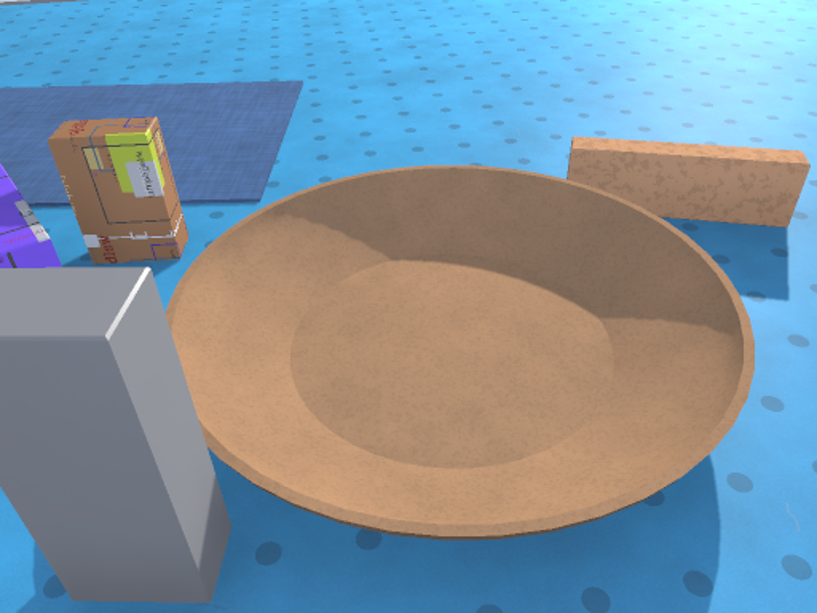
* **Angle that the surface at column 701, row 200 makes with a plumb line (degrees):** 0
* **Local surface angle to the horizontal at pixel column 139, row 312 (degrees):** 90
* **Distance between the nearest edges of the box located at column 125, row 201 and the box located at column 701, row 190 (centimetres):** 22.7
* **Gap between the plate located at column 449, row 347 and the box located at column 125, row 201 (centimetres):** 4.3
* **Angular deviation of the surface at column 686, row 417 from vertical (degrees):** 56
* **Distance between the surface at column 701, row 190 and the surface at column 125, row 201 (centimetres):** 32.1
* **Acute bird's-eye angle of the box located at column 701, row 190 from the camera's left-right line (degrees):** 12
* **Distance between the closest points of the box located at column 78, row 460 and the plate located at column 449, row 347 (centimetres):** 0.4
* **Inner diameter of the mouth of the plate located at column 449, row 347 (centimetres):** 23.9
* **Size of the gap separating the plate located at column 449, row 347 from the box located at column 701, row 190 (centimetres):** 2.2
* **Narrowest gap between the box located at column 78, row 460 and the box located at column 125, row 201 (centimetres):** 17.4
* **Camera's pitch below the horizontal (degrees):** 38
